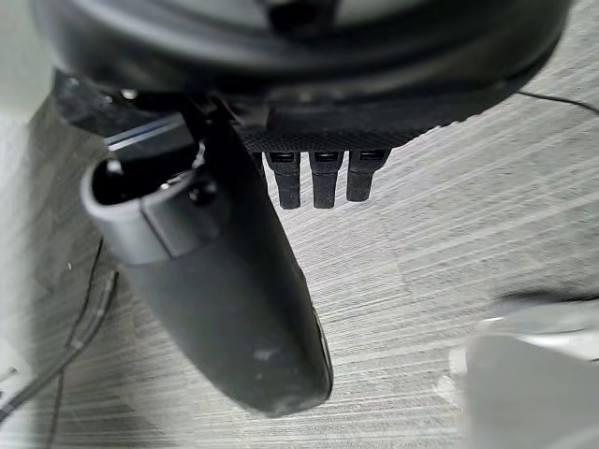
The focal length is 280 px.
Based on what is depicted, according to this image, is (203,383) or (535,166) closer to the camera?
(535,166)

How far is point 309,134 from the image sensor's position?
2.89 inches

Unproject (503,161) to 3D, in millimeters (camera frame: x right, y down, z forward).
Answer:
(370, -124, 520)

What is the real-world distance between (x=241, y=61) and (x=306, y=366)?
0.068m

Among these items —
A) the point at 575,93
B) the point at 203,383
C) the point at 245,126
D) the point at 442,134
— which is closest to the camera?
the point at 245,126

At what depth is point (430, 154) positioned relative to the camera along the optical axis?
0.587m

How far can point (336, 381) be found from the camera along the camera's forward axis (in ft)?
2.141

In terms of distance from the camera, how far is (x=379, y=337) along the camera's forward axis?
2.003 ft

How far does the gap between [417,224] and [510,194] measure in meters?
0.167

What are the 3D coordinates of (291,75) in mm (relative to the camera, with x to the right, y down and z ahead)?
(-2, -25, 46)

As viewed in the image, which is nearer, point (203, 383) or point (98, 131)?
point (98, 131)

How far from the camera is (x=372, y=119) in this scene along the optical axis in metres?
0.059

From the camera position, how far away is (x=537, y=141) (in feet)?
1.622

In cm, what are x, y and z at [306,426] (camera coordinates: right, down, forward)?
(0.8, 47.6, 67.9)

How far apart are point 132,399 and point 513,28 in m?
1.361

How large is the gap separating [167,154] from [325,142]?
4.4cm

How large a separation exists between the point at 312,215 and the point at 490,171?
390mm

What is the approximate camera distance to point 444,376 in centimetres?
54.1

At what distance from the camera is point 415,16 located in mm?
39

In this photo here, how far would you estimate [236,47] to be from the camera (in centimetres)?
4.1

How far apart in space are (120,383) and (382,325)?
1064 millimetres

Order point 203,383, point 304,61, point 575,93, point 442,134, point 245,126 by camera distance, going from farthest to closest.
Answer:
point 203,383
point 442,134
point 575,93
point 245,126
point 304,61

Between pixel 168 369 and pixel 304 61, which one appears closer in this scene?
pixel 304 61
